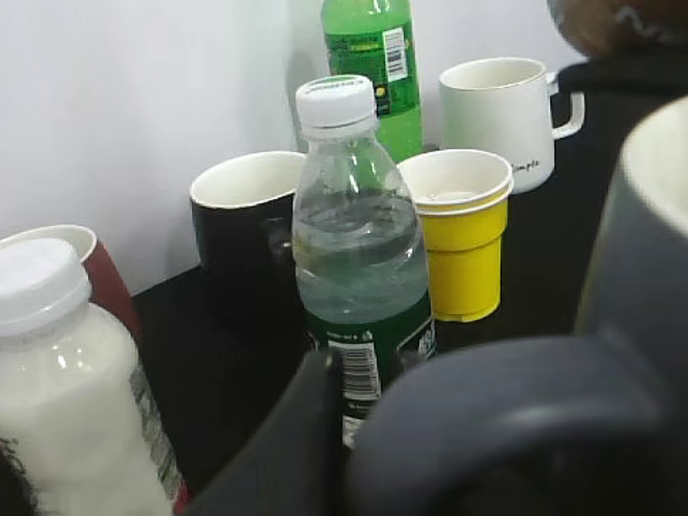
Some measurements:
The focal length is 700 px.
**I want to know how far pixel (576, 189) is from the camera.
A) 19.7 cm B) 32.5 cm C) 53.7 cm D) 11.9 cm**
C

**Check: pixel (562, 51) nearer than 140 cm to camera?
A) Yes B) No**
A

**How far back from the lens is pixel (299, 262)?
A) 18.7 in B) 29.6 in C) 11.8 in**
C

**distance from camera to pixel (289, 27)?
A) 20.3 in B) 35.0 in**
A

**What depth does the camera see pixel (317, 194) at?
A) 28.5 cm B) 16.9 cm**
A

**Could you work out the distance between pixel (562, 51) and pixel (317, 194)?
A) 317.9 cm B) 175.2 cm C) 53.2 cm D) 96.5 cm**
C

